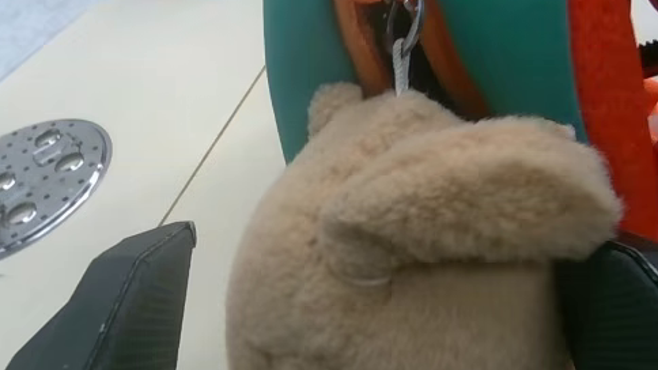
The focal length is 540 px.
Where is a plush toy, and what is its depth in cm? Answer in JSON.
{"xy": [413, 306], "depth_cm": 8.1}
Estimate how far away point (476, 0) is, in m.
0.09
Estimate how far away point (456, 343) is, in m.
0.08
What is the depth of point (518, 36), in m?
0.09
